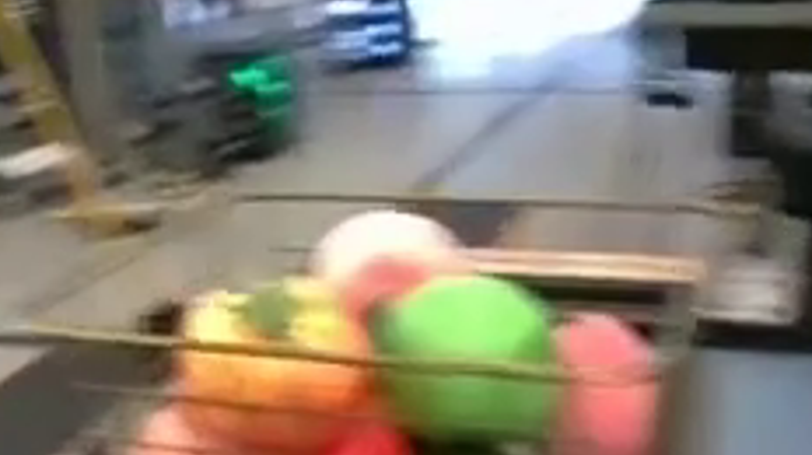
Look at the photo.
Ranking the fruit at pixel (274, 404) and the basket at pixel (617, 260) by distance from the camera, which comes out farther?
The basket
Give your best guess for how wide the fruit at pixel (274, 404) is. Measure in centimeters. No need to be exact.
8 cm
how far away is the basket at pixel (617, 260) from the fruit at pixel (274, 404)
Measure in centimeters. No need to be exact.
44 cm
